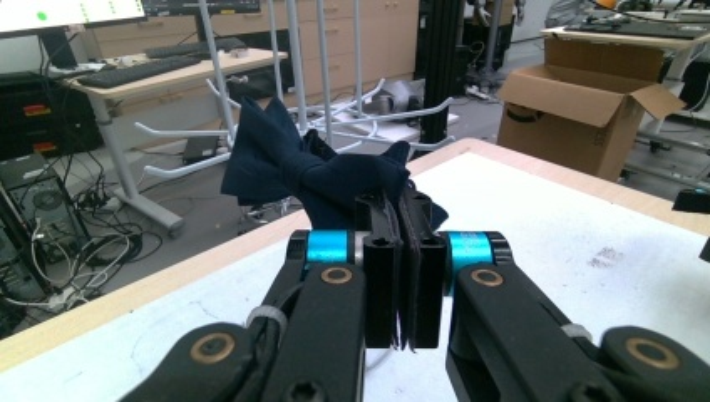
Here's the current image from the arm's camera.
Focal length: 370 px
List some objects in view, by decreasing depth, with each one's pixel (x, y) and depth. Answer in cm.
1. black computer tower: [474, 36]; 344.5 cm
2. beige drawer cabinet: [389, 27]; 316.3 cm
3. wooden desk: [128, 193]; 167.1 cm
4. black keyboard: [200, 49]; 159.3 cm
5. cardboard box: [581, 109]; 149.9 cm
6. black computer tower: [44, 206]; 130.0 cm
7. black computer tower: [20, 280]; 118.3 cm
8. black keyboard: [102, 79]; 118.2 cm
9. wooden desk: [607, 253]; 44.4 cm

